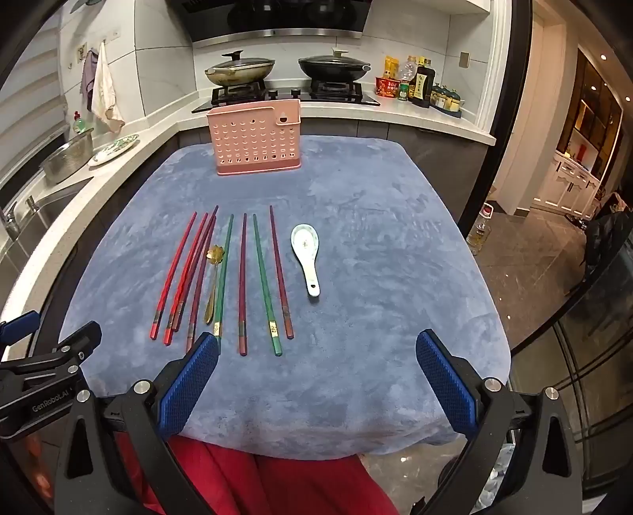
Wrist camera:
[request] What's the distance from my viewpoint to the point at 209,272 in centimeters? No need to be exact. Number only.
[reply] 31
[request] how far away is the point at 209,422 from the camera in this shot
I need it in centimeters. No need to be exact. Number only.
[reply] 19
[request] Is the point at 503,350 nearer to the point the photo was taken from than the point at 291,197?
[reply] Yes.
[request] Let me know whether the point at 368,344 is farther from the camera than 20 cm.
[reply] Yes.
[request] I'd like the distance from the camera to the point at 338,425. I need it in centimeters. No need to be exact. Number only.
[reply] 20
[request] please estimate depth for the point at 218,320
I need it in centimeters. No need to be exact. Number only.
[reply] 26
